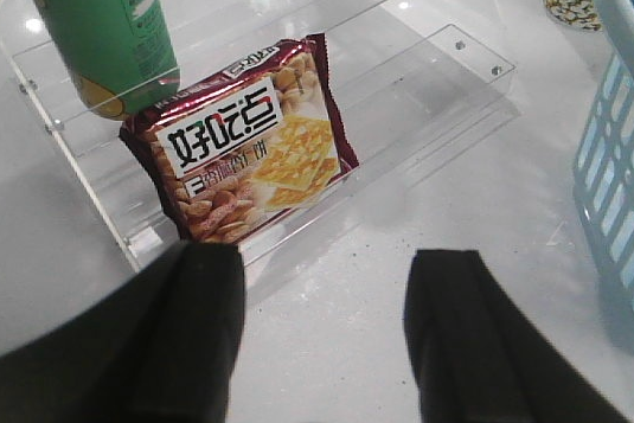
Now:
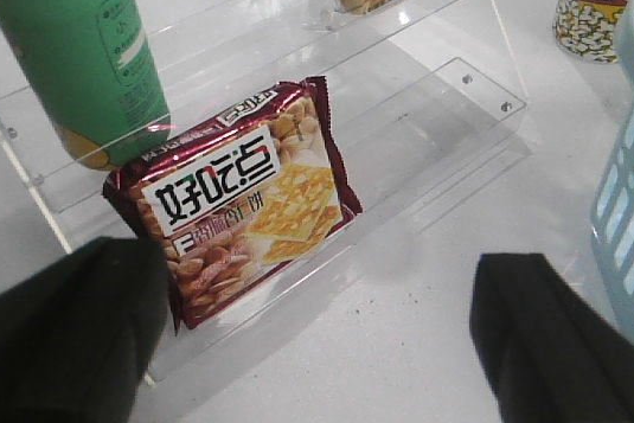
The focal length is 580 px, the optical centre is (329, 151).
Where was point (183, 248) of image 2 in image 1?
[193, 190]
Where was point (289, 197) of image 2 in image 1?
[291, 147]
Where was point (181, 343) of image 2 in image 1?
hidden
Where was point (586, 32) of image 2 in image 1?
[574, 1]
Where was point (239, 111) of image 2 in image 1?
[244, 65]
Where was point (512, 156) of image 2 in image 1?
[501, 116]
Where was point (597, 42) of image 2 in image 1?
[585, 10]
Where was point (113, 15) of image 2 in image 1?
out of view
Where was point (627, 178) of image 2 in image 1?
[604, 128]
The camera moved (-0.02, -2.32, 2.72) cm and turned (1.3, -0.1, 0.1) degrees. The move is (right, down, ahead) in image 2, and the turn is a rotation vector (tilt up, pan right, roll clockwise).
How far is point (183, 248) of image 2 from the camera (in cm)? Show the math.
In image 1: (193, 190)
Lens distortion: small
Corrected for the turn = (193, 190) rotated by (-1.3, 0.1, -0.1) degrees = (194, 203)
Disparity in y = 203 - 248 = -45 px
Pixels from centre = 203 - 151 = 52 px
Depth = (focal length · move down - pixels from centre · move ahead) / disparity = (580 · (-2.32) - 52 · 2.72) / (-45) = (-1345.6 - 141.44) / (-45) = -1487.04 / (-45) = 33.0 cm
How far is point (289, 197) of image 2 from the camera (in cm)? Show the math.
In image 1: (291, 147)
Lens distortion: small
Corrected for the turn = (291, 147) rotated by (-1.3, 0.1, -0.1) degrees = (292, 160)
Disparity in y = 160 - 197 = -37 px
Pixels from centre = 160 - 151 = 9 px
Depth = (focal length · move down - pixels from centre · move ahead) / disparity = (580 · (-2.32) - 9 · 2.72) / (-37) = (-1345.6 - 24.48) / (-37) = -1370.08 / (-37) = 37.0 cm
